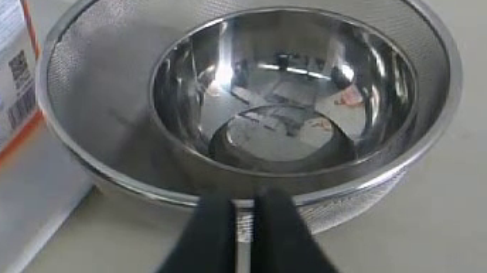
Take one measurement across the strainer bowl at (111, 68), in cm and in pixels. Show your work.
Real span ≈ 20.5 cm
Edges: (60, 19), (427, 148)
Span in the image = sqrt((427 - 60)^2 + (148 - 19)^2) = 389 px
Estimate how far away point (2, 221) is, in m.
0.38
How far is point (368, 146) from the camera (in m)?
0.38
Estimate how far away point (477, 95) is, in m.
0.47
